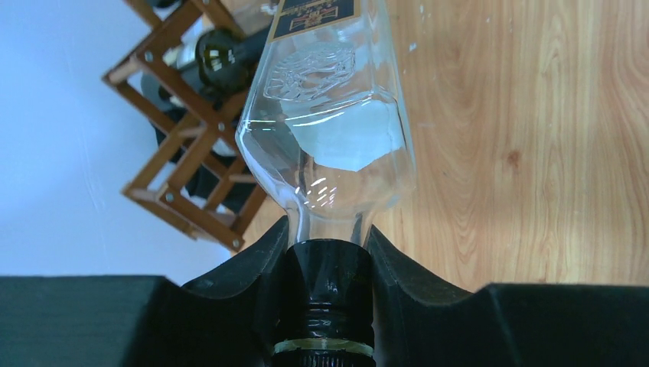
Farther one, the spot at (293, 225) or the spot at (214, 207)? -> The spot at (214, 207).
Check which of the spot at (514, 222) and the spot at (141, 160) is farther from the camera. -> The spot at (141, 160).
distance the spot at (317, 255) and the spot at (452, 106)
Give it in inches. Round it. -> Approx. 13 in.
